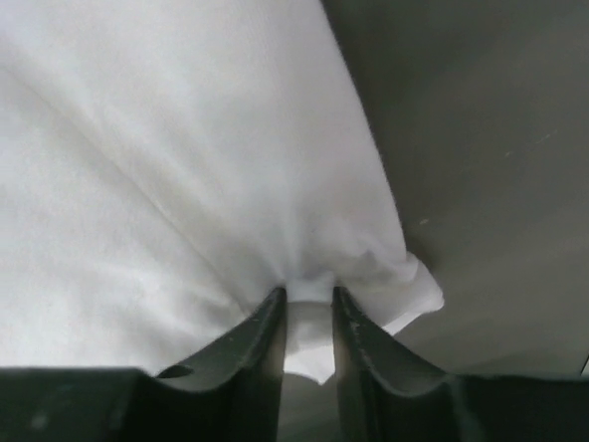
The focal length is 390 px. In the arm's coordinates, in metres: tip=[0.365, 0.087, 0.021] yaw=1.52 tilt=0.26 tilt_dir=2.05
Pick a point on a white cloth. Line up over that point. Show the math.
White cloth: pixel (191, 168)
Going straight down, the gripper lands at: (308, 295)
Gap right in the picture: about -0.032 m
Gap up in the picture: about 0.055 m
Picture right, in the arm's axes = (cos(yaw), sin(yaw)) = (cos(1.52), sin(1.52)) = (0.051, 0.999)
Picture up, in the arm's axes = (-sin(yaw), cos(yaw)) = (-0.999, 0.051)
Move = gap right * picture right + gap up * picture up = -0.032 * (0.051, 0.999) + 0.055 * (-0.999, 0.051) = (-0.057, -0.029) m
Target = tip + move = (0.365, 0.087) + (-0.057, -0.029) = (0.308, 0.058) m
Distance to move = sqrt((-0.057)^2 + (-0.029)^2) = 0.064 m
Lined up before moving (within 0.02 m)? 0.064 >= 0.02, so no
